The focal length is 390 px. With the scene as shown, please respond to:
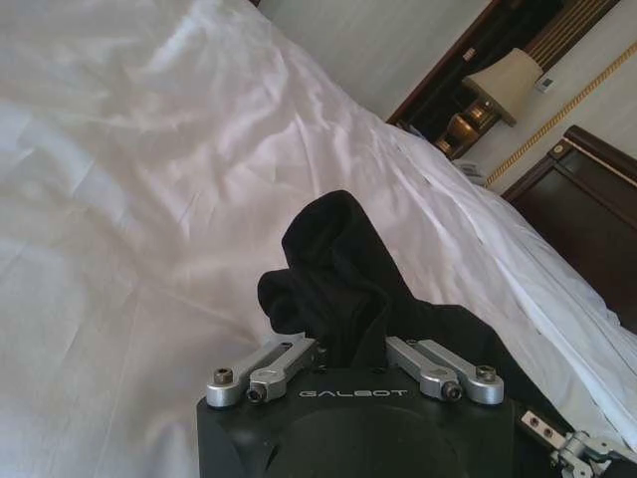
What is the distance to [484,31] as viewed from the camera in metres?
3.244

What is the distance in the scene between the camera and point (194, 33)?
597 millimetres

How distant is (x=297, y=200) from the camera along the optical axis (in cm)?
41.4

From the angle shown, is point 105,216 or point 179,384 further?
point 105,216

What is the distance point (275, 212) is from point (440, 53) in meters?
3.657

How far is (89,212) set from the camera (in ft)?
0.744

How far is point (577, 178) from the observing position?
198.6 centimetres

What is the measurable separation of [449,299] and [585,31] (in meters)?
2.659

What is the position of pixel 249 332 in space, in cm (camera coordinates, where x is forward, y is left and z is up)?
(24.8, 4.4, -5.5)

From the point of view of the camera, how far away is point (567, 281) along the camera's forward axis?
42.08 inches

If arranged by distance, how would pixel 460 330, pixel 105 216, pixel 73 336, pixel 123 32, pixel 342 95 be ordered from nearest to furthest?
pixel 73 336 < pixel 105 216 < pixel 460 330 < pixel 123 32 < pixel 342 95

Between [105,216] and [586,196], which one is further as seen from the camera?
[586,196]

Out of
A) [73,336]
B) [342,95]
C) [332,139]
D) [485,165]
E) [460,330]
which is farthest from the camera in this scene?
[485,165]

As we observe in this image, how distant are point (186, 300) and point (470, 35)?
12.357ft

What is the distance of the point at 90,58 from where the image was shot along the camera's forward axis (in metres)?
0.348

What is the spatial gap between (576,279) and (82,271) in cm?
175.1

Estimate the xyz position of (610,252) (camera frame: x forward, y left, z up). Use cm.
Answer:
(175.0, -130.3, -3.3)

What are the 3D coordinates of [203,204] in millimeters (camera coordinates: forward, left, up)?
(310, 92, 32)

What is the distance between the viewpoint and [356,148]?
0.789m

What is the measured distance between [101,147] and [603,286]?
203.5cm

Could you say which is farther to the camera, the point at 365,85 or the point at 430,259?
the point at 365,85

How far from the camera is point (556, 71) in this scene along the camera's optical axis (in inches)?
94.44

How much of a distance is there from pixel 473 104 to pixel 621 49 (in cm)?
77.9
